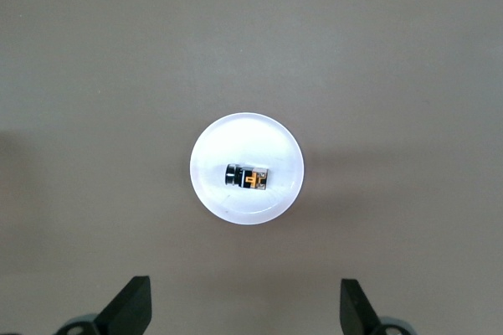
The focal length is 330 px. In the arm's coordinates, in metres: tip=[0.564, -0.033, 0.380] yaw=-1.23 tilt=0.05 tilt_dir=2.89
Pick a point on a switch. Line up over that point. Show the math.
Switch: at (247, 178)
Where the gripper would land: (267, 168)
Gap right in the image ≈ -0.032 m
Gap up in the image ≈ -0.011 m
Image right, in the arm's axes = (cos(yaw), sin(yaw)) = (cos(-1.23), sin(-1.23)) = (0.334, -0.942)
Image up, in the arm's axes = (-sin(yaw), cos(yaw)) = (0.942, 0.334)
Move = gap right × image right + gap up × image up = -0.032 × (0.334, -0.942) + (-0.011) × (0.942, 0.334) = (-0.021, 0.026) m
Target = tip + move = (0.564, -0.033) + (-0.021, 0.026) = (0.543, -0.007) m
Length of the move = √((-0.021)² + 0.026²) = 0.033 m
Lined up before moving (within 0.02 m)? 0.033 ≥ 0.02, so no
